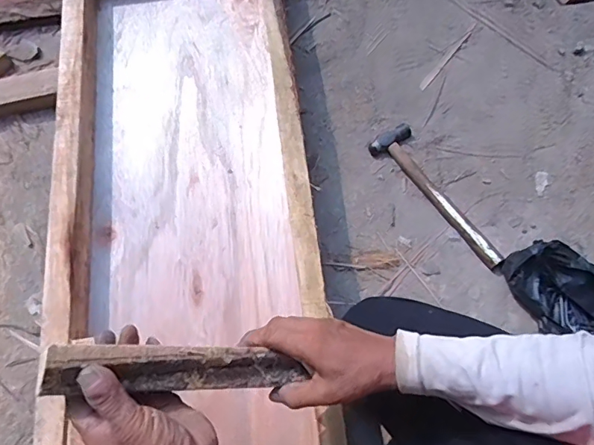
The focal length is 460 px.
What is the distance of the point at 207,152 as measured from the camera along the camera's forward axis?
2.574 ft

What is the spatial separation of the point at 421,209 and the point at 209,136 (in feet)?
1.253

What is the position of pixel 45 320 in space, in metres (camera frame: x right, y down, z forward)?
(-0.350, 0.137, 0.647)

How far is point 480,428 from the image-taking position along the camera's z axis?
1.556ft

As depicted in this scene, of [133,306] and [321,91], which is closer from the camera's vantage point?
[133,306]

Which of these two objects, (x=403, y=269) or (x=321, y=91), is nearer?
(x=403, y=269)

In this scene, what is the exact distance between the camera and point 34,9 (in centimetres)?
94.6

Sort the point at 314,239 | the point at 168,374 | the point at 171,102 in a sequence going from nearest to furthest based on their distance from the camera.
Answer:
the point at 168,374
the point at 314,239
the point at 171,102

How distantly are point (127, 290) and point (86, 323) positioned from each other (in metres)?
0.074

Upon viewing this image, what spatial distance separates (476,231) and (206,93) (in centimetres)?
51.7

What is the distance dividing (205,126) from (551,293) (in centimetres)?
62.1

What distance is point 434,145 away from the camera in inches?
32.18

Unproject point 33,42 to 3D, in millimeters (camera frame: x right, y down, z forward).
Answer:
(-532, -363, 938)

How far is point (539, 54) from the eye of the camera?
88.0 centimetres

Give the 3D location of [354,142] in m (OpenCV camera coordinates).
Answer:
(0.102, -0.143, 0.832)

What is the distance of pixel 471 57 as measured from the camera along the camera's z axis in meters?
0.874

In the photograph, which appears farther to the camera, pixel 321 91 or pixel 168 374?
pixel 321 91

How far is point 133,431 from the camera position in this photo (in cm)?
35.6

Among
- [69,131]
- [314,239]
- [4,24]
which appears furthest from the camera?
[4,24]

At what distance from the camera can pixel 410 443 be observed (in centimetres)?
51.4

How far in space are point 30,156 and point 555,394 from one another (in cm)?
89.5

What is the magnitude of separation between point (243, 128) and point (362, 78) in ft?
0.823

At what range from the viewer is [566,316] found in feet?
2.326
